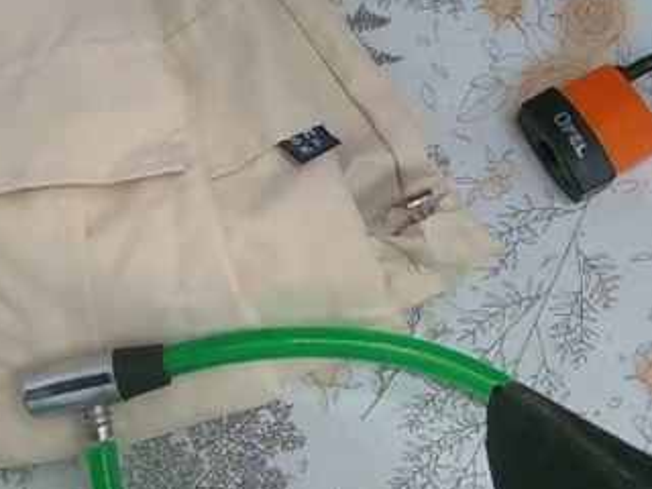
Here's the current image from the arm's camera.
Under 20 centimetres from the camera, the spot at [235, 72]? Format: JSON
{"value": false}

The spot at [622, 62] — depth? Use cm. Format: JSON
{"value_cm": 38.9}

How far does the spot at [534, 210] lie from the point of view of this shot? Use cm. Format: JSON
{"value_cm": 38.0}

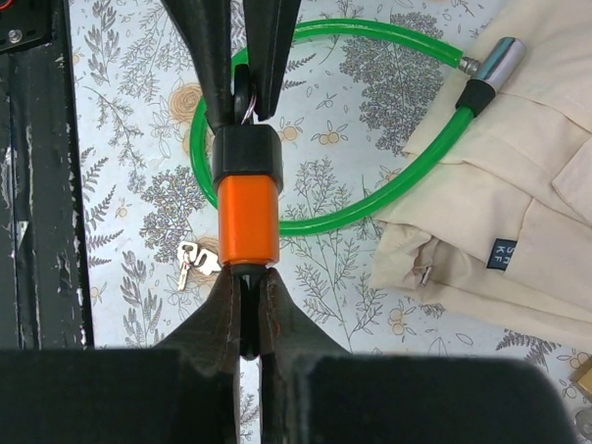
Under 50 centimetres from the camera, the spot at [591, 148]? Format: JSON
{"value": true}

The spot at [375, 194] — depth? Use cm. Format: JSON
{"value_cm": 31.4}

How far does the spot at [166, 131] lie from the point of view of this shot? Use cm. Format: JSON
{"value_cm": 37.5}

